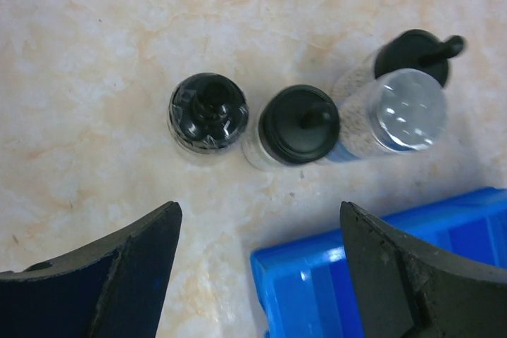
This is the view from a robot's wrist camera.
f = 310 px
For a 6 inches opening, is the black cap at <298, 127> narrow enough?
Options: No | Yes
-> Yes
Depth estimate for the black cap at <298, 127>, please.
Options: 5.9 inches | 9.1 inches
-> 9.1 inches
